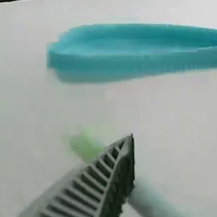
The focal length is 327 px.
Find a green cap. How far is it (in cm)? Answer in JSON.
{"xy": [86, 146], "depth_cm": 33.6}
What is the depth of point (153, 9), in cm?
48.0
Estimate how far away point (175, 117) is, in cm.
35.9
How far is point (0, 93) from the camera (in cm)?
38.3
